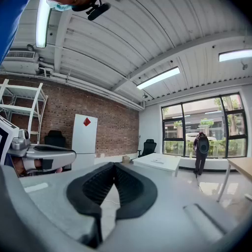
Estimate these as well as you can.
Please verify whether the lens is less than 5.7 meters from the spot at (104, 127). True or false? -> True
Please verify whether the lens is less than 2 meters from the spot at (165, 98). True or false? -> False
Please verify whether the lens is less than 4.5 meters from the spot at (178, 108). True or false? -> True
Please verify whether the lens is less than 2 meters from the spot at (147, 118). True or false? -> False
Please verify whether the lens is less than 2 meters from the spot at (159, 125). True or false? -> False
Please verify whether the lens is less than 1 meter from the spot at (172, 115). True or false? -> False
